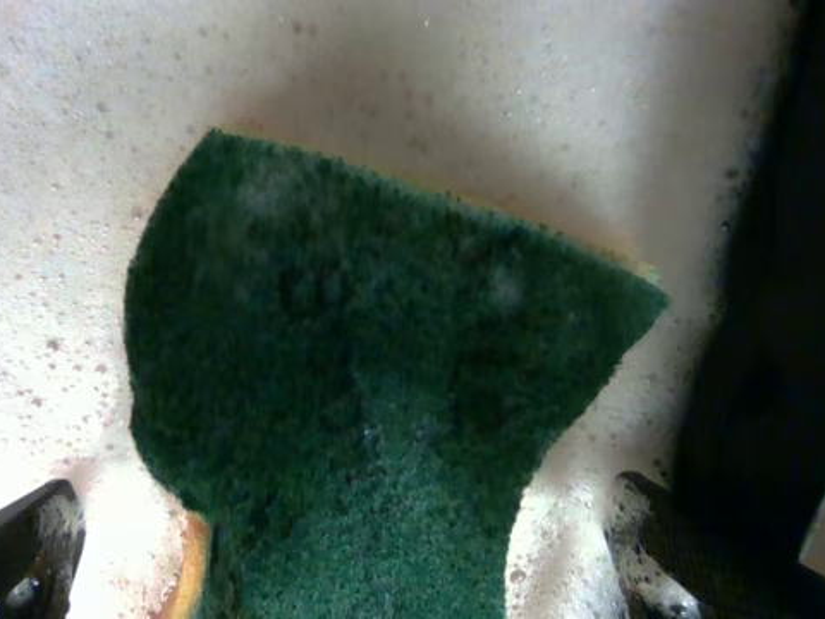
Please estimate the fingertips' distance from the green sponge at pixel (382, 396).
about 3 centimetres

